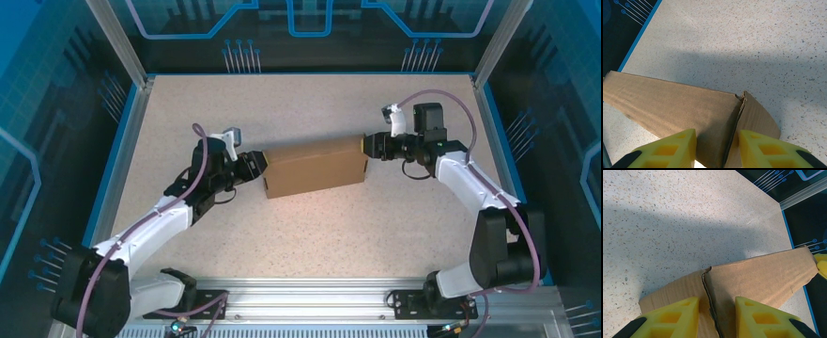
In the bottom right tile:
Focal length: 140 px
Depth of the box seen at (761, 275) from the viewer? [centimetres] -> Around 13.5 cm
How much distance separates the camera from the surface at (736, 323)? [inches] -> Around 3.4 in
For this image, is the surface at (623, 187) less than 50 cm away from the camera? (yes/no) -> Yes
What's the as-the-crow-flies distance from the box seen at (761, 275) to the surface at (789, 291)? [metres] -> Around 0.057 m
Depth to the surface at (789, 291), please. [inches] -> Around 6.4 in
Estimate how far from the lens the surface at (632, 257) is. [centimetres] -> Around 20.5 cm
